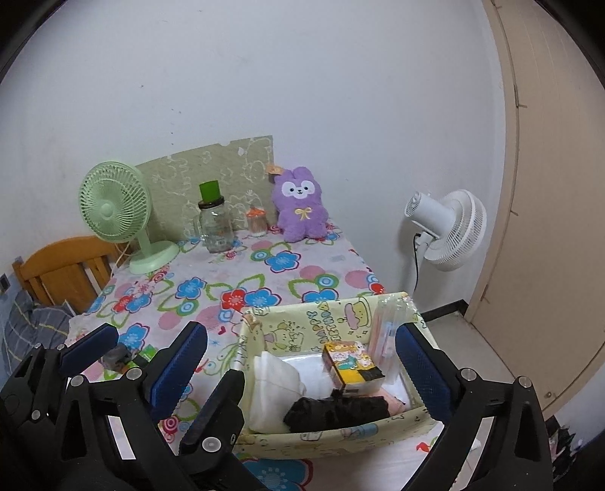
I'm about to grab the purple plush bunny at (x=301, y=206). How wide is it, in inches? roughly 4.9 in
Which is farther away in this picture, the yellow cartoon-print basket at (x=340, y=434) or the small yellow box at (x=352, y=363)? the small yellow box
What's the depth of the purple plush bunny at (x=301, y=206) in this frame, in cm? roughly 60.1 cm
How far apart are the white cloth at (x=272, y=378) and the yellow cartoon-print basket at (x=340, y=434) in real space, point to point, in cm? roughly 9.8 cm
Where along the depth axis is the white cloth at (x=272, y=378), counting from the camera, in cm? roughly 20.9 cm
